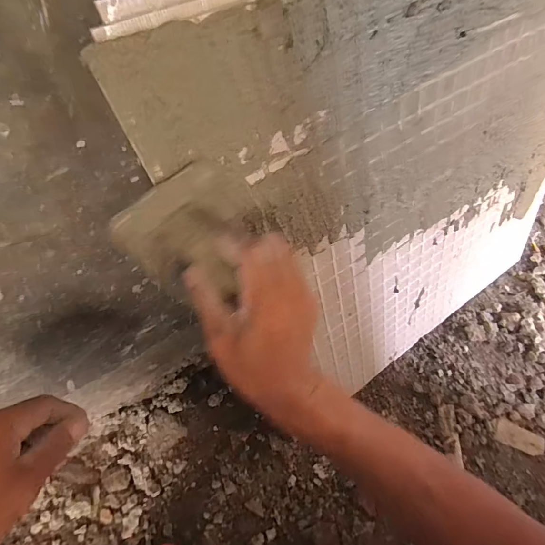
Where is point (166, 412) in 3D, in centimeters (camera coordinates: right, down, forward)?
(-16.5, 22.1, 61.7)

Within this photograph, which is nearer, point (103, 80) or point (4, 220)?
point (103, 80)

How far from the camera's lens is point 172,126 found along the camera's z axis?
22.4 cm

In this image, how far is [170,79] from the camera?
0.681ft

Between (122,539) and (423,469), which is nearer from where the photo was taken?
(423,469)

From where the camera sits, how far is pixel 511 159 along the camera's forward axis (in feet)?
1.558

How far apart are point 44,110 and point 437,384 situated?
66.3cm

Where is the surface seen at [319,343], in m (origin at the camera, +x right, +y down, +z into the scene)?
(0.066, 0.091, 0.478)

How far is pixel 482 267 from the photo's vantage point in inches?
31.26

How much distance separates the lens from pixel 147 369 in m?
0.521

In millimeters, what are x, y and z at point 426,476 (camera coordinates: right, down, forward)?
(117, 151, 270)

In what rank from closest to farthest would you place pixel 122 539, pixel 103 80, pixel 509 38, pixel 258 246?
pixel 103 80, pixel 258 246, pixel 509 38, pixel 122 539

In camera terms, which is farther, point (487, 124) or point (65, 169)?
point (487, 124)

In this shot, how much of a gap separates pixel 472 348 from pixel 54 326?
66.5 centimetres

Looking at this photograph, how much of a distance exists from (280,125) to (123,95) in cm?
10.8

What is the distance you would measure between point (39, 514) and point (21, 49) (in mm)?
634

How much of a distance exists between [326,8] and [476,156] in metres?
0.297

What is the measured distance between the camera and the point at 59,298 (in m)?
0.339

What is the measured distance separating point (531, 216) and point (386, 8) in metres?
0.600

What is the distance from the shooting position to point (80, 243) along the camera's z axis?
1.008 ft

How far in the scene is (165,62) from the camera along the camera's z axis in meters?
0.202

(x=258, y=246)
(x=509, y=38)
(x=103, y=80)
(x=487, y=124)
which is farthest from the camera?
(x=487, y=124)

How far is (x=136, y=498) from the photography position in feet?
1.937
